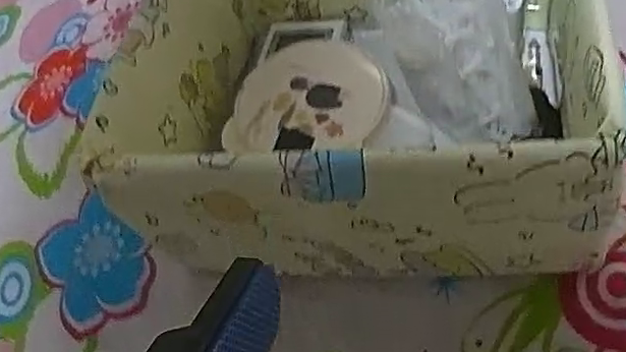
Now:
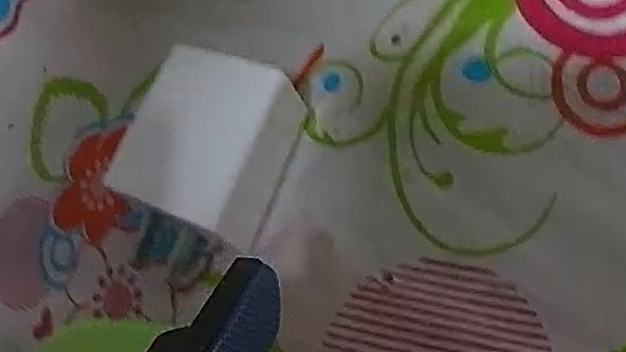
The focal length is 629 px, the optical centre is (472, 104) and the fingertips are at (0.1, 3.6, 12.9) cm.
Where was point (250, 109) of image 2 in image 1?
out of view
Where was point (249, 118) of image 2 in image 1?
out of view
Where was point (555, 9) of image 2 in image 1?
[590, 313]
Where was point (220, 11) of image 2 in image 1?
[337, 319]
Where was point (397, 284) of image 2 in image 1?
out of view
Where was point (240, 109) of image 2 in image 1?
out of view
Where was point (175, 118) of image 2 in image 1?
out of view
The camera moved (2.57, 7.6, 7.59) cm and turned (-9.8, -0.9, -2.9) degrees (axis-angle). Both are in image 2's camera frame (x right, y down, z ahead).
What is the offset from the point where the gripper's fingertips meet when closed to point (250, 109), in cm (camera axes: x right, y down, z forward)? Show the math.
Same point in image 1: out of view, so can't triangulate
Depth by eye ≈ 15.0 cm
Right of the camera ≈ -5.5 cm
Down from the camera ≈ 0.1 cm
From the fingertips = (right, down, depth) - fingertips = (-5.5, 0.1, 15.0) - (0.1, 3.6, 12.9) = (-5.6, -3.5, 2.1) cm
Between the fingers? no
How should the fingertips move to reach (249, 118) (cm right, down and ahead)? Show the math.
Same point in image 1: out of view, so can't triangulate
Depth by eye ≈ 14.9 cm
Right of the camera ≈ -5.5 cm
Down from the camera ≈ 0.3 cm
From the fingertips = (right, down, depth) - fingertips = (-5.5, 0.3, 14.9) - (0.1, 3.6, 12.9) = (-5.6, -3.3, 2.0) cm
Between the fingers? no
